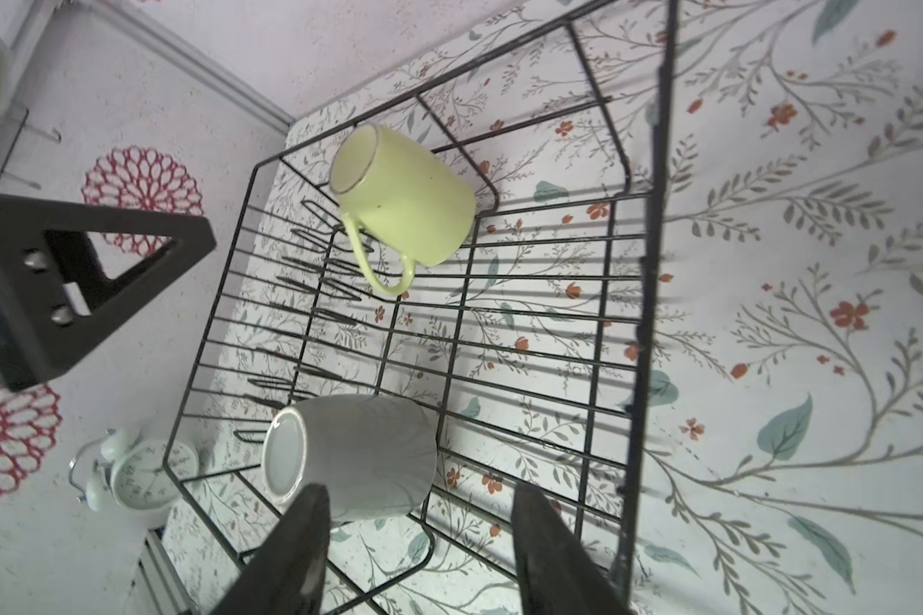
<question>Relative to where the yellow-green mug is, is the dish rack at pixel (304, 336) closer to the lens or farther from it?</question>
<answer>Farther</answer>
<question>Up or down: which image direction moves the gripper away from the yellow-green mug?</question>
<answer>Down</answer>
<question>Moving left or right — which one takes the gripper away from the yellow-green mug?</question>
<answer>Right</answer>
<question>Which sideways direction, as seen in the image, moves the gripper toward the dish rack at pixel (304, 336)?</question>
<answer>Left</answer>
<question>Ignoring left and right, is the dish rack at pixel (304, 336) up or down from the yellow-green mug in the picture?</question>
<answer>Down</answer>
